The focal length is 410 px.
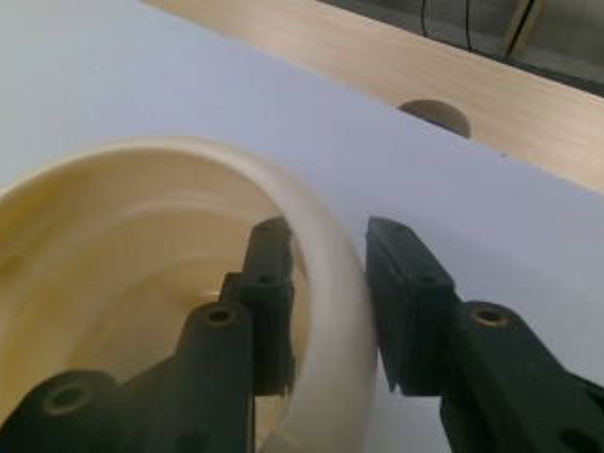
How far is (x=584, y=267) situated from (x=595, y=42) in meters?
1.511

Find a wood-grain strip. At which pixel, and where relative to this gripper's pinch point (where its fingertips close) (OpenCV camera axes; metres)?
(478, 93), offset (0.112, -0.095, 0.163)

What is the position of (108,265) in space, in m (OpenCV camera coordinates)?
(-0.077, 0.015, 0.161)

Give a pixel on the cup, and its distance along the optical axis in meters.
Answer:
[82,310], 0.160 meters

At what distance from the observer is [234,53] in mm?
273

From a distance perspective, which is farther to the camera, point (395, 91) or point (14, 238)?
point (395, 91)

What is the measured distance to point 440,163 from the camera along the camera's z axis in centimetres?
21.7

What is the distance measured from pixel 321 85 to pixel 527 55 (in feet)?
4.389

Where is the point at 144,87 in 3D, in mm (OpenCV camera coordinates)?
(-100, -88, 257)

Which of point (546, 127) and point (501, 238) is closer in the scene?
point (501, 238)

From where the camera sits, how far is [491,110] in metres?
0.267

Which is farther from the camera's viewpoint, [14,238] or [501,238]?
[501,238]

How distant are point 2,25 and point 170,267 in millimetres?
275

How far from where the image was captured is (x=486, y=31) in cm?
135.8

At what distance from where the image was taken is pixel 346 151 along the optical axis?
0.223 metres

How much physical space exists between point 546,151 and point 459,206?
9.0 centimetres

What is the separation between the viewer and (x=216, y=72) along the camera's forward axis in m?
0.262

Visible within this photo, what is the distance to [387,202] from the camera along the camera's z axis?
20.4cm

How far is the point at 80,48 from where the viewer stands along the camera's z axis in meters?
0.282
